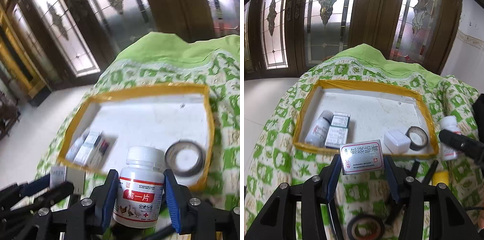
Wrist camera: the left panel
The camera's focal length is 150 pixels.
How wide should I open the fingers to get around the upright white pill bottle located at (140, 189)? ~3.4 cm.
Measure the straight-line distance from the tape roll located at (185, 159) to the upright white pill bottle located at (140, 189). ~14.5 cm.
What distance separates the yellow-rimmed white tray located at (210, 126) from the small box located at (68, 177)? ~21.1 cm.
